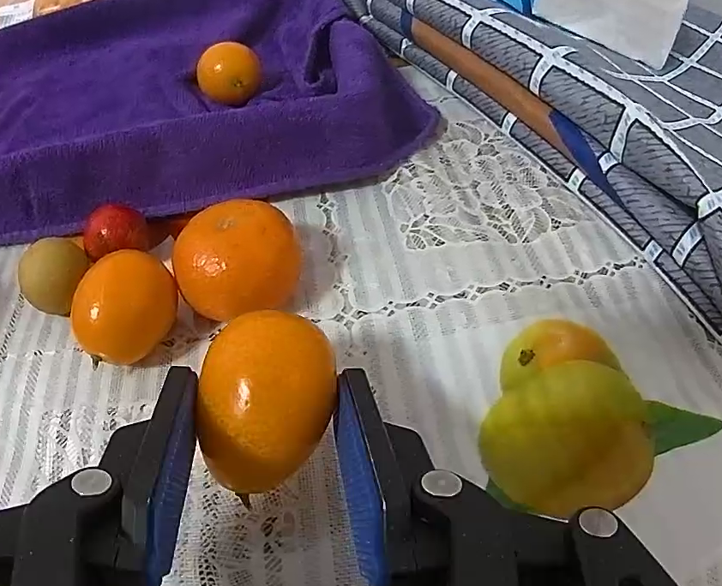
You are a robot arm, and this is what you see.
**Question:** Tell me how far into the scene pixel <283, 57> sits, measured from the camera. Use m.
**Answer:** 0.266 m

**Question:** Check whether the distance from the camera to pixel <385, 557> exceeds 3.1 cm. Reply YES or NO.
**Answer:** YES

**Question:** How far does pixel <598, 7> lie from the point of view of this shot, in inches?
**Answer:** 9.2 in

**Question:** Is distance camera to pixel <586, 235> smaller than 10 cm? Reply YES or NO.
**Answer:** NO

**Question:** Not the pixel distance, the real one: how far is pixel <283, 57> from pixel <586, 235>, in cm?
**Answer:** 18.4 cm

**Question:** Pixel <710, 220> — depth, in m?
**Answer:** 0.139 m

